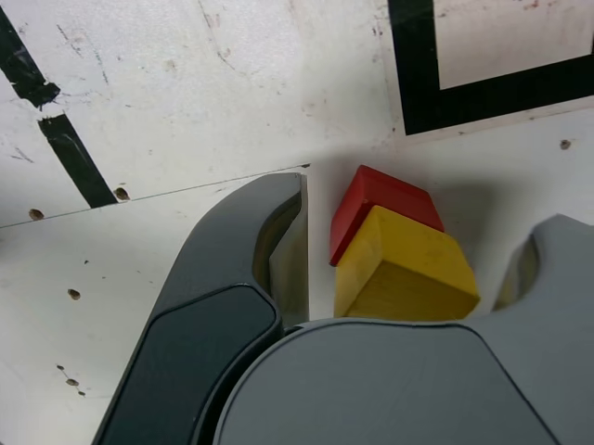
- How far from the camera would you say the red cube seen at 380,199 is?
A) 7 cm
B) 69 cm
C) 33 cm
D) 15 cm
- D
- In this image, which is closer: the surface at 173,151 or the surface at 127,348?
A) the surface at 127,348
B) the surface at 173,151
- B
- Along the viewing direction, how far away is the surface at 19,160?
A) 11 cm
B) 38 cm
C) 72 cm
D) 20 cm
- D
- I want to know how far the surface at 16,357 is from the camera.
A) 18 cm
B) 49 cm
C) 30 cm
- C
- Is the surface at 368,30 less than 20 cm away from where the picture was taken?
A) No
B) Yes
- B
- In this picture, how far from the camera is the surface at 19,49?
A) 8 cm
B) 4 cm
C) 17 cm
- C
